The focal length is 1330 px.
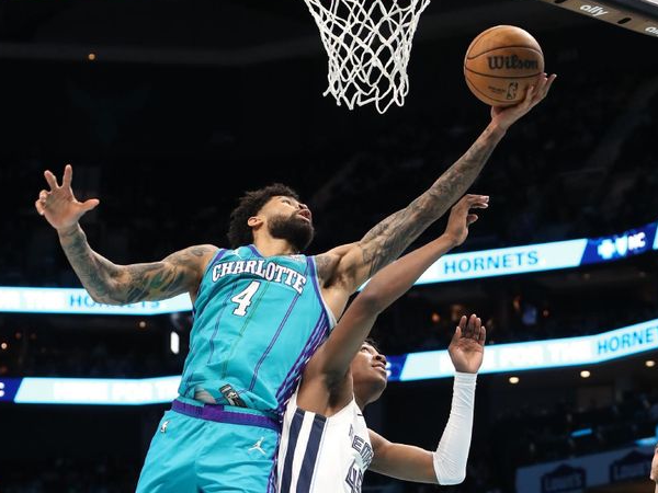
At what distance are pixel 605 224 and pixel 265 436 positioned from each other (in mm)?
21149

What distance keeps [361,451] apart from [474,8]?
82.6 feet

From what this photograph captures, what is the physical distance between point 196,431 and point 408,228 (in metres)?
1.09

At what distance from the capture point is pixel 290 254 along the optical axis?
193 inches

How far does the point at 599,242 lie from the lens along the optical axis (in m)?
24.6

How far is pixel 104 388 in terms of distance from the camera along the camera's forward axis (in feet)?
92.4

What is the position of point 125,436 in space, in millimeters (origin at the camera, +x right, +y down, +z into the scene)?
(-4918, 4599, 31863)

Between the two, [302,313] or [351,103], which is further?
[351,103]

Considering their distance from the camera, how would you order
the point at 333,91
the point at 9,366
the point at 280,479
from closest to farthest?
the point at 280,479
the point at 333,91
the point at 9,366

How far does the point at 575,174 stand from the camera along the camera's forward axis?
89.7 feet

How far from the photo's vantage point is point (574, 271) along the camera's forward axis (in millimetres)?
24976

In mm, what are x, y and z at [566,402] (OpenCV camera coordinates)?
(4546, 2993, 25430)

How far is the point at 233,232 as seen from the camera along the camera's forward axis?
5.18 meters

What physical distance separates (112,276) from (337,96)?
2.97 metres

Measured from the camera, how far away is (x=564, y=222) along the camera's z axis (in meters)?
25.8

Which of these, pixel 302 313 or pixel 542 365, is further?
pixel 542 365

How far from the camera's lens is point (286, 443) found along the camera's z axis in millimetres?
4483

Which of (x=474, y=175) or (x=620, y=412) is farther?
(x=620, y=412)

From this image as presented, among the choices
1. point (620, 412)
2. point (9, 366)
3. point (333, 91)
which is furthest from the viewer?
point (9, 366)

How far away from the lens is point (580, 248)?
81.1 ft

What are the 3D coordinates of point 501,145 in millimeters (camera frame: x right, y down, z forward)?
(3760, -2207, 29024)

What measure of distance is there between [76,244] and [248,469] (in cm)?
100

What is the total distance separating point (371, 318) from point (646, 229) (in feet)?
66.1
